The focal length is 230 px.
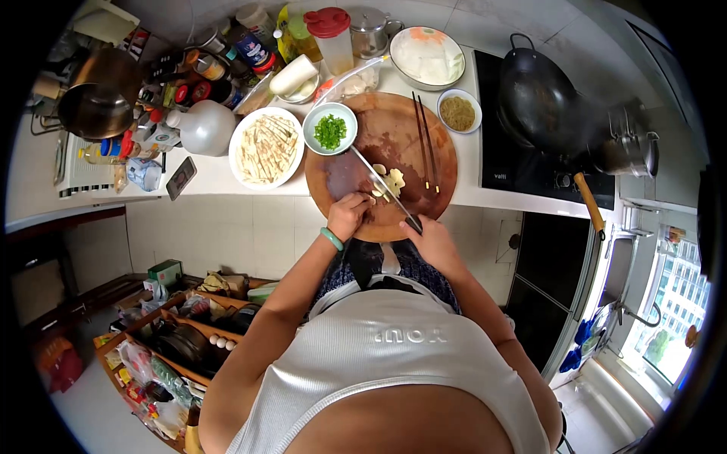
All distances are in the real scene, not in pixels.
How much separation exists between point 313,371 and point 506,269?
1734mm

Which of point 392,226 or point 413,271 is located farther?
point 392,226

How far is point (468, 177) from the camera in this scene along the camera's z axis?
0.594 meters

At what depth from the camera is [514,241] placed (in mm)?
1445

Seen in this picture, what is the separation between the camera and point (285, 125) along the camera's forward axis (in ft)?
1.705

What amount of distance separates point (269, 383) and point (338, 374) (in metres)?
0.069

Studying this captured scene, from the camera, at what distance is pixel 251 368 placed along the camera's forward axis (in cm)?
19.8

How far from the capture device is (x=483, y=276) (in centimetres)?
153.7

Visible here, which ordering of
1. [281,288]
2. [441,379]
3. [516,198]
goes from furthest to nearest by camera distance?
[516,198]
[281,288]
[441,379]

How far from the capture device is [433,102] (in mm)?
516

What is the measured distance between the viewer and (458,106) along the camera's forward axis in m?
0.516

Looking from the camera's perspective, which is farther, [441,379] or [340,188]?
[340,188]

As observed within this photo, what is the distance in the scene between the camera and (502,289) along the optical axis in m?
1.509

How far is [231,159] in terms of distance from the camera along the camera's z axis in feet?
1.745

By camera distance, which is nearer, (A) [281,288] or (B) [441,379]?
(B) [441,379]

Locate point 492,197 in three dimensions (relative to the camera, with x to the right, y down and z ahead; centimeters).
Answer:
(38.6, -7.8, 60.0)

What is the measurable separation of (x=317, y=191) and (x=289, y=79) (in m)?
0.298

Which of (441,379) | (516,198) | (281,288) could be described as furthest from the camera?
(516,198)

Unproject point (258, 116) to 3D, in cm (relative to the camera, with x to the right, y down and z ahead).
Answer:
(-26.3, -27.9, 51.5)

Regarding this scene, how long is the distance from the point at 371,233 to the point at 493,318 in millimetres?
337

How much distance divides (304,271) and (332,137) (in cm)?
30.5

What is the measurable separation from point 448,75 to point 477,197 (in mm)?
360

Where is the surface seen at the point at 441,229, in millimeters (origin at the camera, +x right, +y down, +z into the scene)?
(154, 10, 427)
